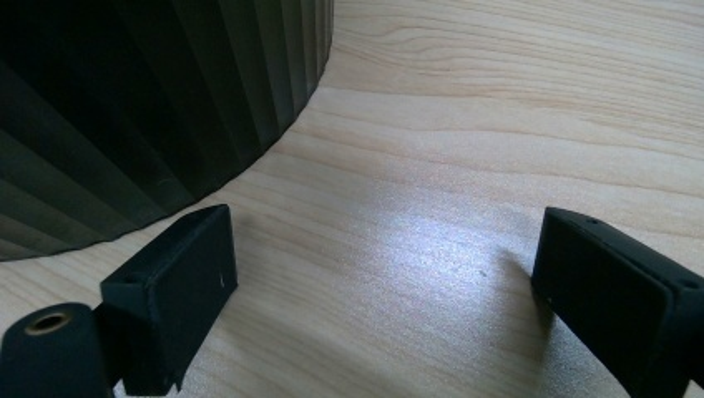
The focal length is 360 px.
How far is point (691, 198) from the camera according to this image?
4.41 inches

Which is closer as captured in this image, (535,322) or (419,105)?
(535,322)

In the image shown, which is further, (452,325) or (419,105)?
(419,105)

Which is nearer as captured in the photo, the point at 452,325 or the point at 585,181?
the point at 452,325

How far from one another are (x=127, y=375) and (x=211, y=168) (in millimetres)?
54

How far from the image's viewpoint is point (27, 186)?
71mm

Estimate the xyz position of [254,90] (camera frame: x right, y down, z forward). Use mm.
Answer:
(-25, -28, 94)

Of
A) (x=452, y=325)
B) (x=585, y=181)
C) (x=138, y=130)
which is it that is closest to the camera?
(x=138, y=130)

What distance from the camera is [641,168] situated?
0.385 feet

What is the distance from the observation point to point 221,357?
9.1 cm

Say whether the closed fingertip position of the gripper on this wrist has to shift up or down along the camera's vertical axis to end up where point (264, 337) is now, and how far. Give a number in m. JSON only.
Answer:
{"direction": "down", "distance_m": 0.029}

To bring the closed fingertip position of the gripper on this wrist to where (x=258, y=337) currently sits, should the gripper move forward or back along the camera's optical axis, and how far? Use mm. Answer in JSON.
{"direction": "back", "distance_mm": 20}

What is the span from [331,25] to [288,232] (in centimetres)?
8.1

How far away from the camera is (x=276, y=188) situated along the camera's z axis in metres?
0.11

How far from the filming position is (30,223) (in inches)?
3.28

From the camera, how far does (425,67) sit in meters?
0.14

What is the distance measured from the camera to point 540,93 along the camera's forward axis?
133 millimetres

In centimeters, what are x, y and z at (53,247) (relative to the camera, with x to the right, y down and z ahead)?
(-8.2, 1.4, 9.9)

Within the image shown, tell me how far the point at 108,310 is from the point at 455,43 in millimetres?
145

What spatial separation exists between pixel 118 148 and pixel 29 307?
0.199 feet

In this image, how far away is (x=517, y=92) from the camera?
133 mm

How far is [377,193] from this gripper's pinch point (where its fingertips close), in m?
0.008

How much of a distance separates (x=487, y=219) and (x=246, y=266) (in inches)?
2.83

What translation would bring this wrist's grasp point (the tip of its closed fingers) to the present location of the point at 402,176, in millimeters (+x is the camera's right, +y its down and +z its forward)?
(8, -14, 3)

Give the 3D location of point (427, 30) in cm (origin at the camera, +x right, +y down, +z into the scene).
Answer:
(3.2, -7.0, 14.9)

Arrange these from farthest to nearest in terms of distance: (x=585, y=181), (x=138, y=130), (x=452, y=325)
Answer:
(x=585, y=181) → (x=452, y=325) → (x=138, y=130)

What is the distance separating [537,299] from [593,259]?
0.125 feet
